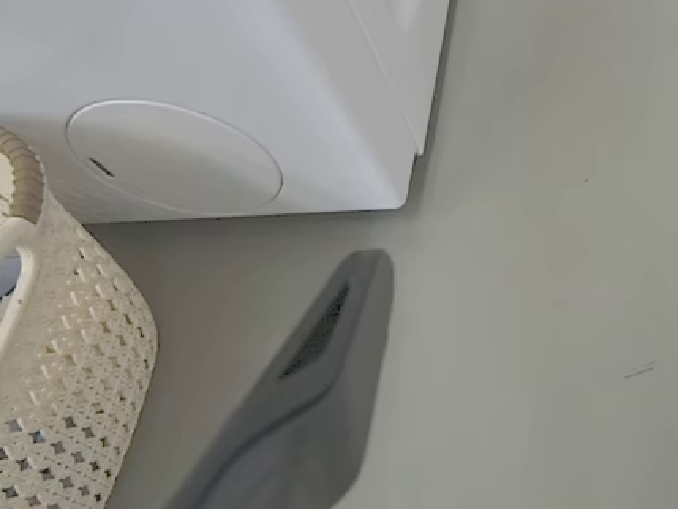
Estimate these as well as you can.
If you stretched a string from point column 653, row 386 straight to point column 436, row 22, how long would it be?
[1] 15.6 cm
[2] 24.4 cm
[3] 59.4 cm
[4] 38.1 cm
[2]
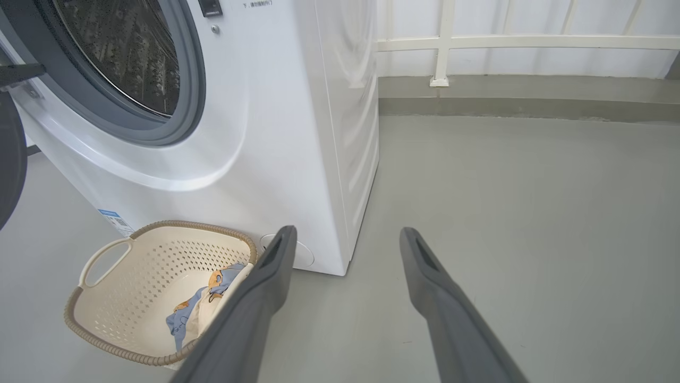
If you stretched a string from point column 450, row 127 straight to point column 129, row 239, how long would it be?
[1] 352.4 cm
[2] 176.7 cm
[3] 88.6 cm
[3]
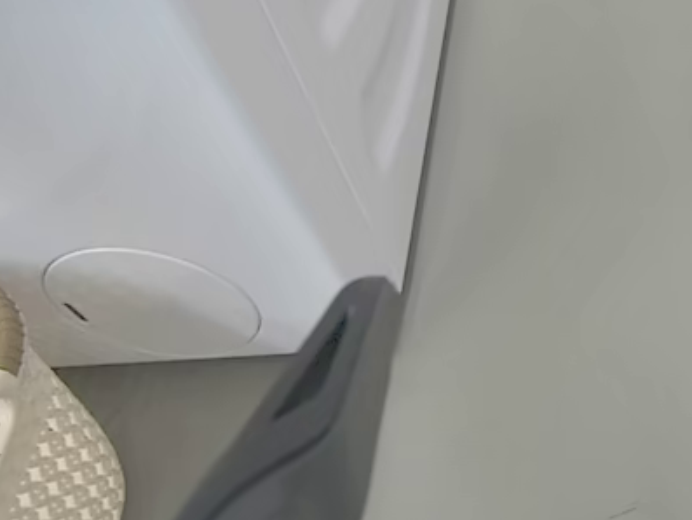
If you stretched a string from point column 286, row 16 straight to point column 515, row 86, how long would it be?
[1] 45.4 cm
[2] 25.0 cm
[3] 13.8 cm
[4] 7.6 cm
[2]
